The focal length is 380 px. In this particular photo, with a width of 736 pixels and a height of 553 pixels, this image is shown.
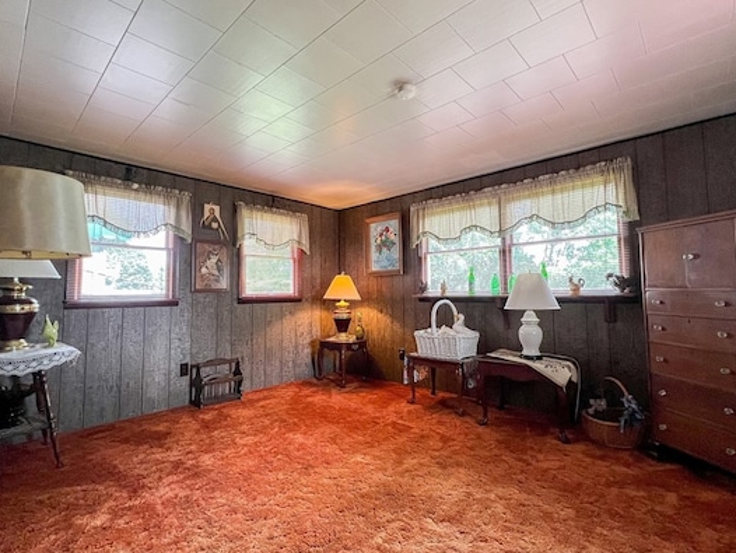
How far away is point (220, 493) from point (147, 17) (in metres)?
2.29

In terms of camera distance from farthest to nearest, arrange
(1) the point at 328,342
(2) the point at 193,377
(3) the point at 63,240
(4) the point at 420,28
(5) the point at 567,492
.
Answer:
(1) the point at 328,342
(2) the point at 193,377
(5) the point at 567,492
(4) the point at 420,28
(3) the point at 63,240

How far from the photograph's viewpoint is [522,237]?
345cm

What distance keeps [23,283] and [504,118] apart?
140 inches

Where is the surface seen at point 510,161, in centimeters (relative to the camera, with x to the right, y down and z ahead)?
(128, -104, 335)

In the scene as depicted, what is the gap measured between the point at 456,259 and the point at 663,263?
6.12 ft

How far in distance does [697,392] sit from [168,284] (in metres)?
4.08

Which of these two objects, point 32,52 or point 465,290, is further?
point 465,290

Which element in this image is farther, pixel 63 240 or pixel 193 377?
pixel 193 377

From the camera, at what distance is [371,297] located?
15.3ft

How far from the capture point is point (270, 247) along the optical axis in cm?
427

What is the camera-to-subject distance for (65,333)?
299cm

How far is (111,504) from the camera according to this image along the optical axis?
6.40ft

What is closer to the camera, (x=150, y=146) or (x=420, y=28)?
(x=420, y=28)

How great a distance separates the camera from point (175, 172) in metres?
3.59

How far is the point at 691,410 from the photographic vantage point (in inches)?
85.1

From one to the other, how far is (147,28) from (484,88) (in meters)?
1.70

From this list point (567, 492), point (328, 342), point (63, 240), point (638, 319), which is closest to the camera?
point (63, 240)

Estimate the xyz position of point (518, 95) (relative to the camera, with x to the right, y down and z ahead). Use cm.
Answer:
(90, -108, 220)

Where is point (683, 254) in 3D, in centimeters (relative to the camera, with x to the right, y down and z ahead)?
(187, -13, 219)

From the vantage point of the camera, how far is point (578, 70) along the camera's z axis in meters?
1.95

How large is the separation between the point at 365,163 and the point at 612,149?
2011 millimetres

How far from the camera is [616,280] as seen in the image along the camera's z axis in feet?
9.24
